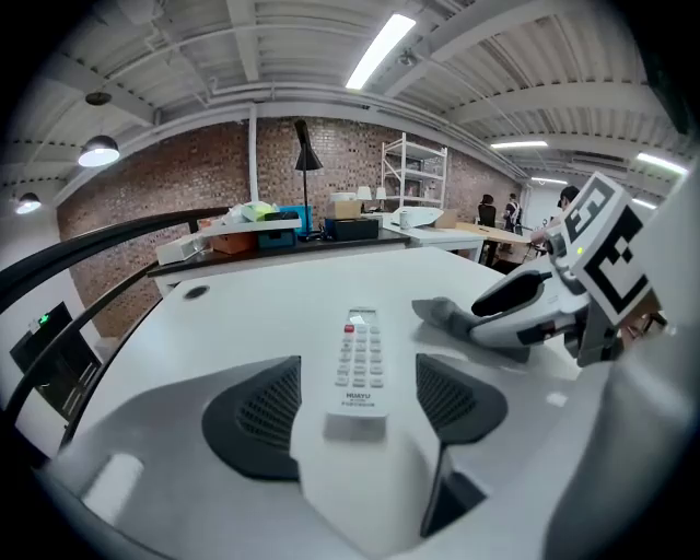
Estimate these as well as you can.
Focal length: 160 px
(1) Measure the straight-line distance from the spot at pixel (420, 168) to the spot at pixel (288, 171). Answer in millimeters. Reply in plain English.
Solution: The distance from the spot at pixel (420, 168) to the spot at pixel (288, 171) is 2425 millimeters.
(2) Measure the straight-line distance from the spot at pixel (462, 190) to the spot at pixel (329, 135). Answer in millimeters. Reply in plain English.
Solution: The distance from the spot at pixel (462, 190) to the spot at pixel (329, 135) is 3276 millimeters.
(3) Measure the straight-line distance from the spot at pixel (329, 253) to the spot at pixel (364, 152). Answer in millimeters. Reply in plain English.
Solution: The distance from the spot at pixel (329, 253) to the spot at pixel (364, 152) is 2659 millimeters.
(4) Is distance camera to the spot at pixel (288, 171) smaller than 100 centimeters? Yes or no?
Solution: no
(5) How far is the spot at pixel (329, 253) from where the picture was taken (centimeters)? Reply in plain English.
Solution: From where the picture was taken, the spot at pixel (329, 253) is about 65.8 centimeters away.
